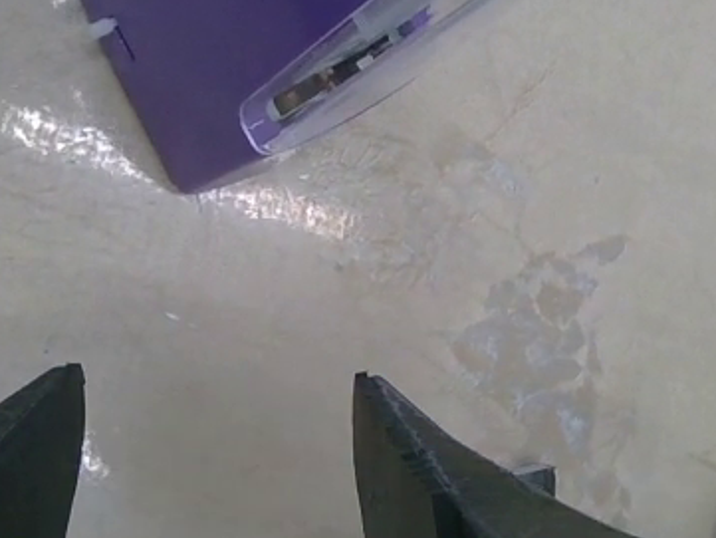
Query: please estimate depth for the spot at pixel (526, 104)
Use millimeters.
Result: Roughly 366 mm.
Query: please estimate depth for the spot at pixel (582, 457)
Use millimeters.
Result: Roughly 409 mm.
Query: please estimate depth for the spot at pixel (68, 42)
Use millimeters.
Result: Roughly 256 mm.
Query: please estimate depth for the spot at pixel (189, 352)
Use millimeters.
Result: Roughly 291 mm.
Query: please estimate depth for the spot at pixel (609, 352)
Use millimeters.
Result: Roughly 412 mm.
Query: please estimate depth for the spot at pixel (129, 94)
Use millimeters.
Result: Roughly 263 mm.
